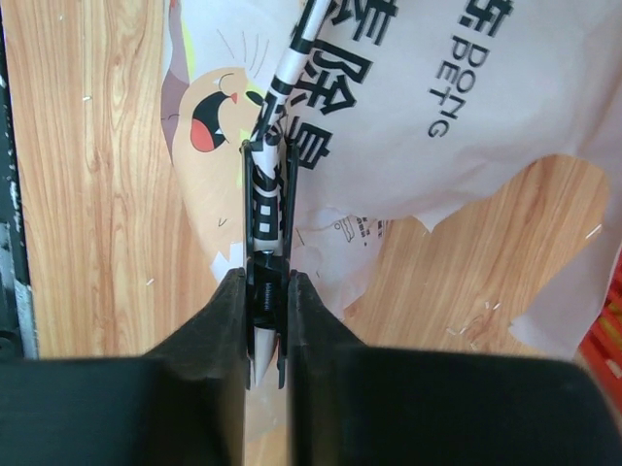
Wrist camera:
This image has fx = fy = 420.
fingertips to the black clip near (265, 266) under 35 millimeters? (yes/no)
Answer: Yes.
